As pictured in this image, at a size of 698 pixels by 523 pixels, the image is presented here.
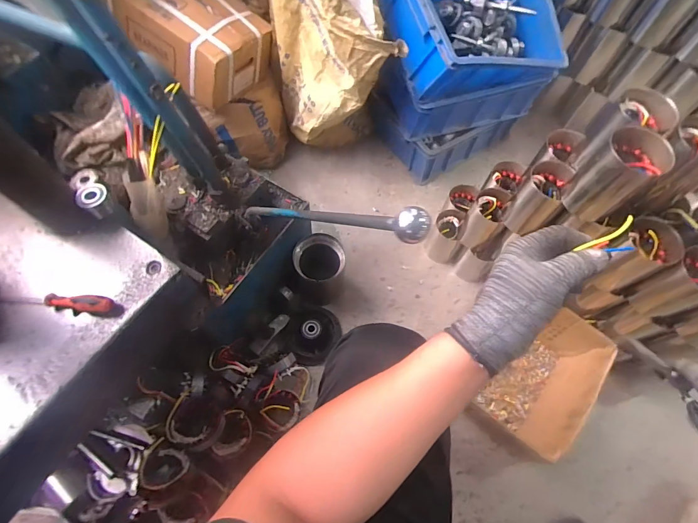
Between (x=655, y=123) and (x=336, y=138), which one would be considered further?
(x=336, y=138)

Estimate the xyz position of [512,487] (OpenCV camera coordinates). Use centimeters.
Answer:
(35.4, 48.9, 80.2)

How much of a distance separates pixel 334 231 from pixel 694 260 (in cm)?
78.1

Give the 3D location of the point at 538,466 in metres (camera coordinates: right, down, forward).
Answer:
(0.413, 0.448, 0.807)

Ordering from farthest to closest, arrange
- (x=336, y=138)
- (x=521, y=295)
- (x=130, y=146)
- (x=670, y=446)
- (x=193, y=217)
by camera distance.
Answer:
(x=336, y=138) > (x=670, y=446) > (x=193, y=217) > (x=130, y=146) > (x=521, y=295)

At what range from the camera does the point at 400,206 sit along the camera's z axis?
1144 millimetres

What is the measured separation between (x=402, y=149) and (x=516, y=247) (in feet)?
2.79

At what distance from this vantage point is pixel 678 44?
97.2cm

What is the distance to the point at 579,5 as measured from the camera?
1.05 meters

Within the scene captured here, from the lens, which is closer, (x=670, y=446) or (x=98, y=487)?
(x=98, y=487)

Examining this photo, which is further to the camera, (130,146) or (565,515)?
(565,515)

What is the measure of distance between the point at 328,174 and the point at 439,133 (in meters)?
0.35

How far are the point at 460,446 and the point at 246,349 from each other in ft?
1.74

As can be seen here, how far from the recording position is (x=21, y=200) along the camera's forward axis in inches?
17.84

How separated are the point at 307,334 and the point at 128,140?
0.51 m

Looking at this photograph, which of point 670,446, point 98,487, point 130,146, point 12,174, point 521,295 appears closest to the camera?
point 521,295

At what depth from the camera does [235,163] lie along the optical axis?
697 millimetres

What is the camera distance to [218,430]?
2.263ft

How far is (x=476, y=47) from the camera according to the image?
904mm

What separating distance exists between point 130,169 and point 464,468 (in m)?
0.89

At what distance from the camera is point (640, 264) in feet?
2.20

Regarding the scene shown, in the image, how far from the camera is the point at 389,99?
107.0 cm

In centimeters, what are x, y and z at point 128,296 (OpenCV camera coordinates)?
(-29.2, 4.7, 49.2)
